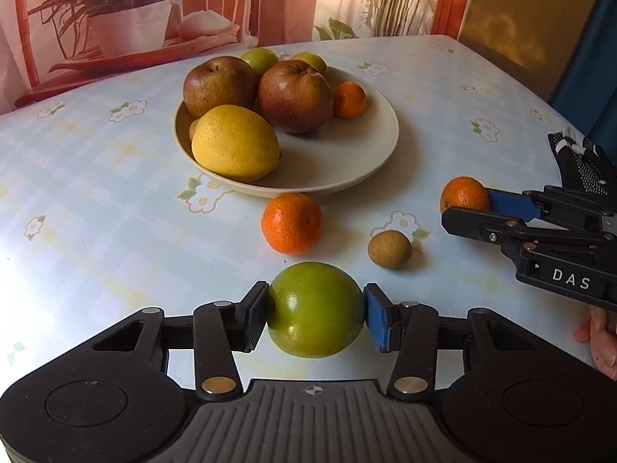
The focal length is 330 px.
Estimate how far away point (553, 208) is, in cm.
18.9
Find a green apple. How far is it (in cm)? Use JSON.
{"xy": [316, 309], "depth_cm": 13.0}
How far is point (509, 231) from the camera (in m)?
0.16
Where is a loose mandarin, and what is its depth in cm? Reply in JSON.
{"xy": [292, 222], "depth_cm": 19.1}
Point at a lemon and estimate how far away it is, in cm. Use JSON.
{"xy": [234, 143], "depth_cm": 20.7}
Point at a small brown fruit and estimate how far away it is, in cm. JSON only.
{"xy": [390, 249], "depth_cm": 19.7}
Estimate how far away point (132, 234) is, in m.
0.21
